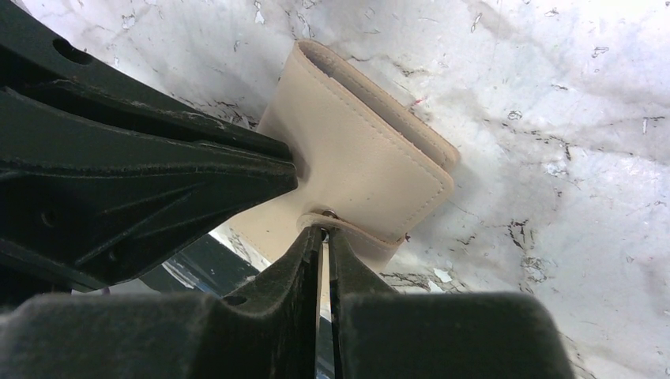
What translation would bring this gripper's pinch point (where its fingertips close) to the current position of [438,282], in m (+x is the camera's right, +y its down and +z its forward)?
(0.052, 0.024, 0.011)

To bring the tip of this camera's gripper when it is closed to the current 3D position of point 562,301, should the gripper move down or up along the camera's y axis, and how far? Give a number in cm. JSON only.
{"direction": "down", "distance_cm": 2.5}

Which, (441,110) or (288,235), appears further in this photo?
(288,235)

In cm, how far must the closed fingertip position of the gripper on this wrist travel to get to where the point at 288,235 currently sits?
2.6

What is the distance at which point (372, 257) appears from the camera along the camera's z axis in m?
0.145

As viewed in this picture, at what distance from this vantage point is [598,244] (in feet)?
0.390

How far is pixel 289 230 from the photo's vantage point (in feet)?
0.542

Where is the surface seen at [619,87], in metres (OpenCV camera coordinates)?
(0.081, -0.030, 0.097)

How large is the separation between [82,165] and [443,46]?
110 millimetres

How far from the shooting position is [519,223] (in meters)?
0.129

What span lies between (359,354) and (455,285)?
139 millimetres

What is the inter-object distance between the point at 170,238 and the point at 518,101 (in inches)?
5.27

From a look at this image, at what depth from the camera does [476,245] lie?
142 mm

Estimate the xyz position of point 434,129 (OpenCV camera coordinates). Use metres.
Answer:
(0.036, -0.023, 0.128)

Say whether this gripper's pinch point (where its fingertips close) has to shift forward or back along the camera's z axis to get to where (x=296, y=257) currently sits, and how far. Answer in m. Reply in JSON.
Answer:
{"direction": "back", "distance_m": 0.044}

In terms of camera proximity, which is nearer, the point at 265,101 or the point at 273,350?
the point at 273,350

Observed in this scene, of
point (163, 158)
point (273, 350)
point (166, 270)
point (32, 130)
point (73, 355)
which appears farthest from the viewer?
point (166, 270)

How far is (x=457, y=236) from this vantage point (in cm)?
14.4

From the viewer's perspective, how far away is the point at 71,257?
104 millimetres

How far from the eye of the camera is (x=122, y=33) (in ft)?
0.598

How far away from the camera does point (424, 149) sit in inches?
5.04

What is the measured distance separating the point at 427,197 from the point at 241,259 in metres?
0.151

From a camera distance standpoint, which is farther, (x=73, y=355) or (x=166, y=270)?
(x=166, y=270)

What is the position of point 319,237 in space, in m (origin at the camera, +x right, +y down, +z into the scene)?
(-0.007, 0.018, 0.135)

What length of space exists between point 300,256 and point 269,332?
55 millimetres

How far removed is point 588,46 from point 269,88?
117 mm

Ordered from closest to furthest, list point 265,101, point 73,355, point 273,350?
point 73,355 < point 273,350 < point 265,101
